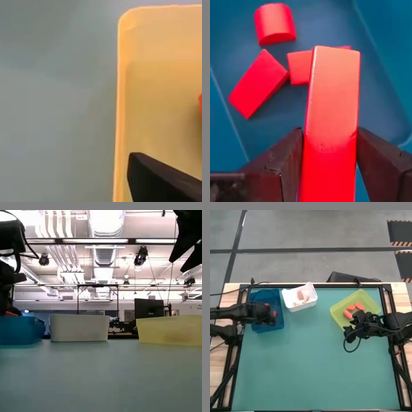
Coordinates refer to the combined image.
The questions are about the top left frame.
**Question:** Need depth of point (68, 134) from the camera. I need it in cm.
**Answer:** 30 cm

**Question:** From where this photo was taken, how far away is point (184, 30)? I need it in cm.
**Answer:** 30 cm

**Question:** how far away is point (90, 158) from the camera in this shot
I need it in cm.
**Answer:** 29 cm

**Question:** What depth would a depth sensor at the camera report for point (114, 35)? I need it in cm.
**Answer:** 34 cm

